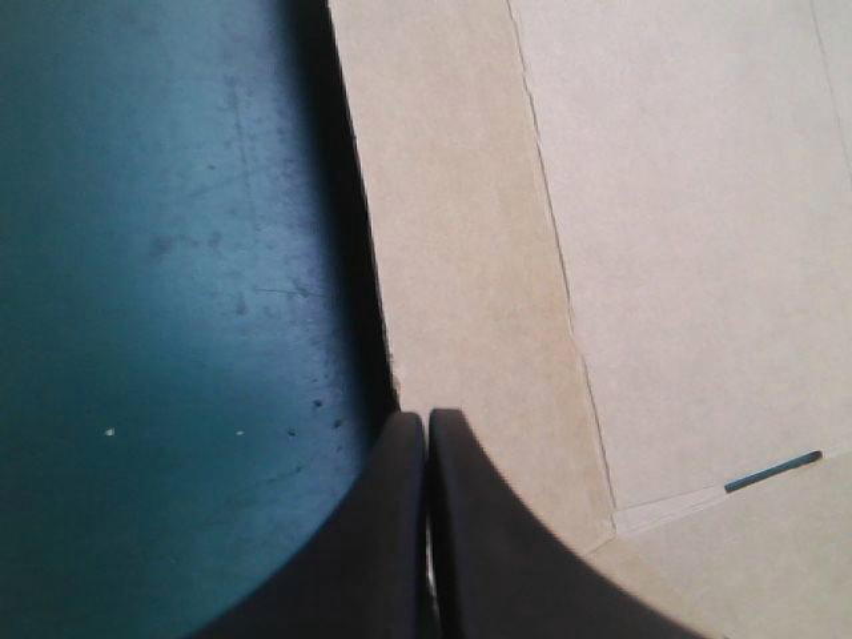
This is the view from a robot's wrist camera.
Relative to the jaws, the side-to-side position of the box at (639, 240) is 10 centimeters right.
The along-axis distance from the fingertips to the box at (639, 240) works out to 18 centimeters.
